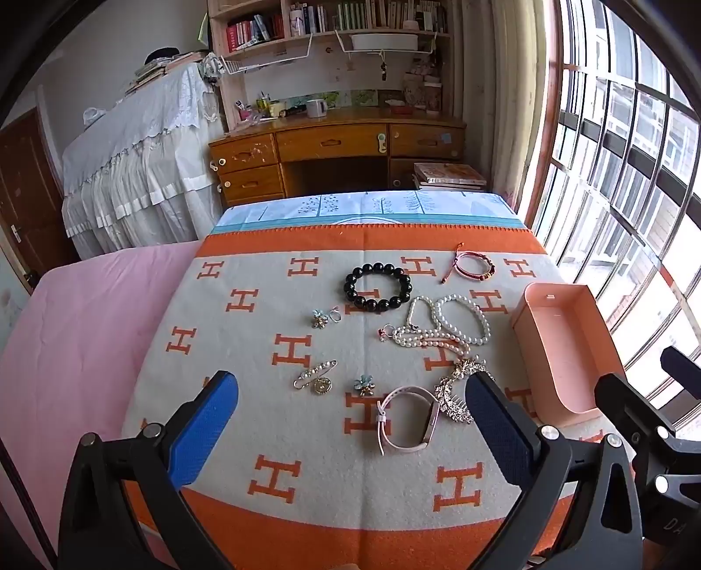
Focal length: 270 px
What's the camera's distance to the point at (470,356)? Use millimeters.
283 mm, roughly.
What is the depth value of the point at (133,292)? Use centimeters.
Somewhere near 60.5 cm.
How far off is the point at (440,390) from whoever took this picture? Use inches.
Maybe 10.1 in.
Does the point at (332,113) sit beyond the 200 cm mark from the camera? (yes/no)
No.
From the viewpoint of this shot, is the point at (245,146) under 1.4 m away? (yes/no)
Yes.
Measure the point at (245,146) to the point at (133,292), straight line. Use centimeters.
81.9 cm
